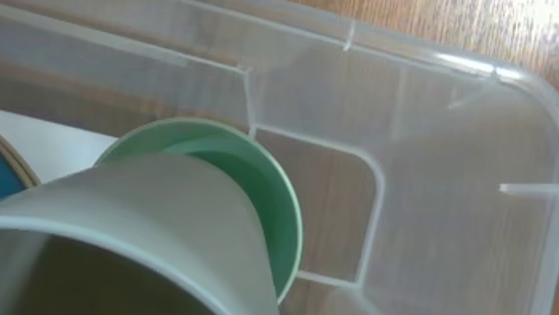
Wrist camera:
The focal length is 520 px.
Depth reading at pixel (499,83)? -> around 14.9cm
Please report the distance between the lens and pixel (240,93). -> around 27.2cm
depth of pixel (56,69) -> around 26.7cm
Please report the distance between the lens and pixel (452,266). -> around 27.7cm
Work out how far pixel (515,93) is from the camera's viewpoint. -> around 14.9cm
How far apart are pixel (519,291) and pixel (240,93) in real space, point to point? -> around 17.0cm
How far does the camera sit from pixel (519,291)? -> around 14.6cm
